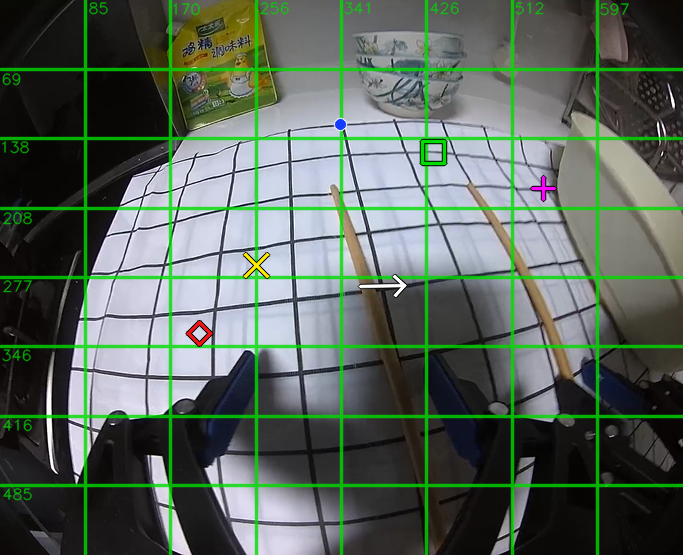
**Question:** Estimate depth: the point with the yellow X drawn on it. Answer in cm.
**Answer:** It's 15.1 centimetres away.

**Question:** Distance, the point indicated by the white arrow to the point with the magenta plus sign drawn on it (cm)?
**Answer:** Straight line: 19.3 centimetres.

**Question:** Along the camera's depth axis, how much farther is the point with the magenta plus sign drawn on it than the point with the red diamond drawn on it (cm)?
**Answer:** About 5.4 centimetres further away.

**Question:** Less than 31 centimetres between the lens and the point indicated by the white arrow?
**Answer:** Yes

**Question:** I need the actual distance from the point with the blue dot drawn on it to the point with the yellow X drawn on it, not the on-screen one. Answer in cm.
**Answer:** About 14.9 centimetres apart.

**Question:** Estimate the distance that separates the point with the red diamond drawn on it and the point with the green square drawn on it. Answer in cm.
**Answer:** approx 22.2 centimetres

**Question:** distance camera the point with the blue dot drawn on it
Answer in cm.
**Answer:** It's about 20.0 centimetres away.

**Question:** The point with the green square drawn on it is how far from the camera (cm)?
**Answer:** About 19.3 centimetres.

